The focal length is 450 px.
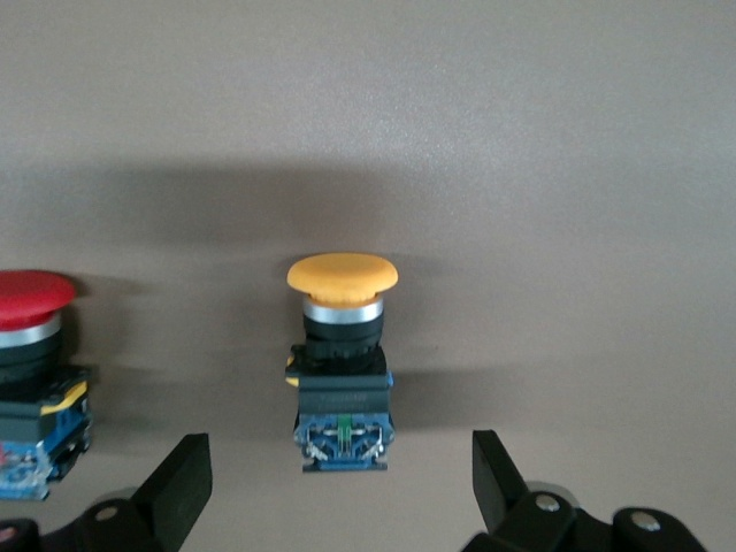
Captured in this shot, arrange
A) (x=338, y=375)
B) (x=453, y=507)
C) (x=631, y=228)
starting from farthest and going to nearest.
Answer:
(x=453, y=507) → (x=631, y=228) → (x=338, y=375)

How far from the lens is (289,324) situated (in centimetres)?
18.3

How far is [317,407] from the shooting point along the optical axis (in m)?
0.163

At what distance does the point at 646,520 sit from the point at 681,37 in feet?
0.556

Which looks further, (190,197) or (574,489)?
(574,489)

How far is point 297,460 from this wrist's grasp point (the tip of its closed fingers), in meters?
0.045

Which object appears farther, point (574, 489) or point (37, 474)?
point (574, 489)

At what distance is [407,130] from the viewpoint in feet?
0.548

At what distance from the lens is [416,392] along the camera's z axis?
0.636 ft

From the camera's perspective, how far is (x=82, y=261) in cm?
17.0

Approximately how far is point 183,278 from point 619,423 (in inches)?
7.96

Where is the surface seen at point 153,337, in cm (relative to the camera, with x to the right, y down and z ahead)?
(-8.8, 2.4, 17.9)

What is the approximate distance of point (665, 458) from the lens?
21.0 cm

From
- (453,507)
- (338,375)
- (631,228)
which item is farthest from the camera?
(453,507)

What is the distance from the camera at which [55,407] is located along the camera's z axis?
0.158 m

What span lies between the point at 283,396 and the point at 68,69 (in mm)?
146

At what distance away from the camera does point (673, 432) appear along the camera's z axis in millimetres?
207

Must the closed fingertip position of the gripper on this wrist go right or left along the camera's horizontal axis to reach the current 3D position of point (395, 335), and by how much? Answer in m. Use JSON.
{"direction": "right", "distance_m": 0.021}

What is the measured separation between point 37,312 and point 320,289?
0.098 m

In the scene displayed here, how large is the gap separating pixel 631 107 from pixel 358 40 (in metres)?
0.108

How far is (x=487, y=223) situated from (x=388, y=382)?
74mm

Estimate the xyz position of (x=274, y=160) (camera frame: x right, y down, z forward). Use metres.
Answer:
(-0.036, -0.044, 0.166)

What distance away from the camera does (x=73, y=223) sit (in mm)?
166

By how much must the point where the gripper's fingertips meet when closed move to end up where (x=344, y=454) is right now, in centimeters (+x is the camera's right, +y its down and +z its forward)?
(0.1, 0.8, 0.5)

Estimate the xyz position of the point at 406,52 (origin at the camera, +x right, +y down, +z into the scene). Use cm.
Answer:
(1.3, -8.2, 16.1)

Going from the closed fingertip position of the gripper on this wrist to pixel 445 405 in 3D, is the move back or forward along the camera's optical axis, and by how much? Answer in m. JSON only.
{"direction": "forward", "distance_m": 0.032}

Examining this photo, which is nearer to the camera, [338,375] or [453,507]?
[338,375]
